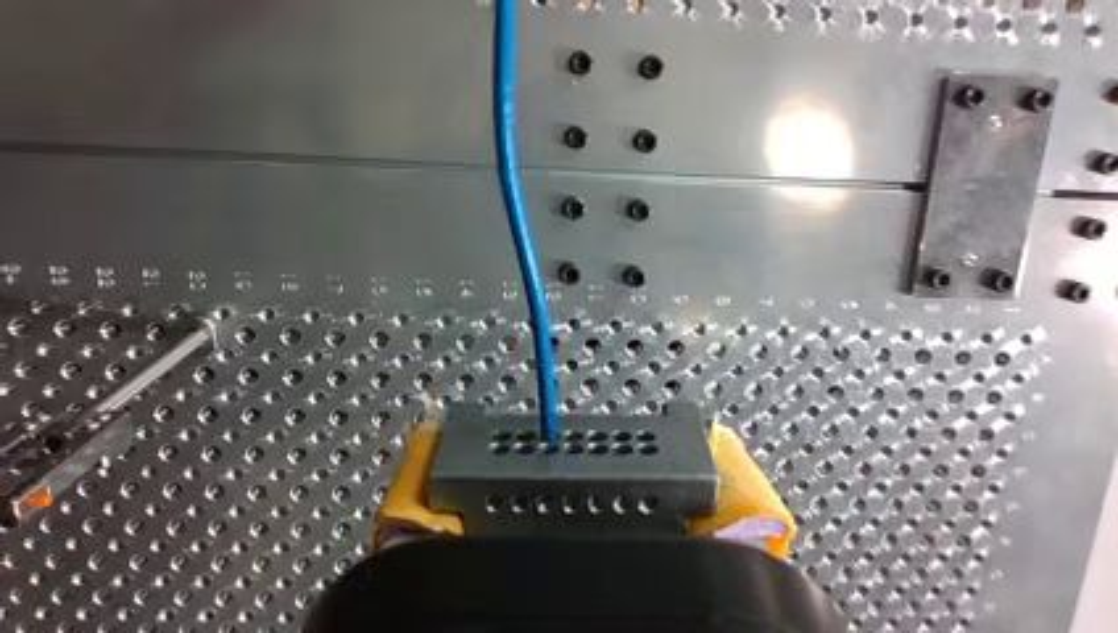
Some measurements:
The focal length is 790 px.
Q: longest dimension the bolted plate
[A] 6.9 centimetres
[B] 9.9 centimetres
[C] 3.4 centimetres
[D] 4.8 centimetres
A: B
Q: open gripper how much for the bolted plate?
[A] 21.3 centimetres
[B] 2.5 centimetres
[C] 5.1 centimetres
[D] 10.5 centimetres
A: C
